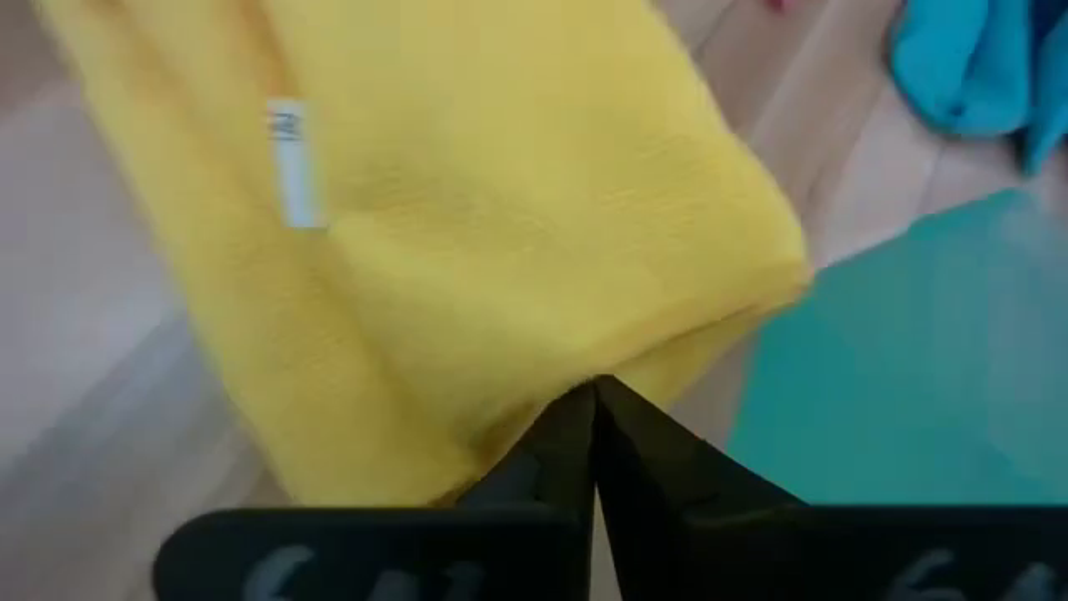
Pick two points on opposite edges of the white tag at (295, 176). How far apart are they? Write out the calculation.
Real size ~ 2.2 cm
Edges: (284, 101), (303, 228)
Size in pixels = sqrt((303 - 284)**2 + (228 - 101)**2) = 128 px
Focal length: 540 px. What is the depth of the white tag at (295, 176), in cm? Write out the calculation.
Distance from the camera = focal length * real size / size in pixels = 540 * 2.2 / 128 = 9.3 cm
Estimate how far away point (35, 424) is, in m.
0.092
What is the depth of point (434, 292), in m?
0.095
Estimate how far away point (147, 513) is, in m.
0.097
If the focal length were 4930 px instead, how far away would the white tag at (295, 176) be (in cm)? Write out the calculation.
Distance from the camera = focal length * real size / size in pixels = 4930 * 2.2 / 128 = 84.7 cm
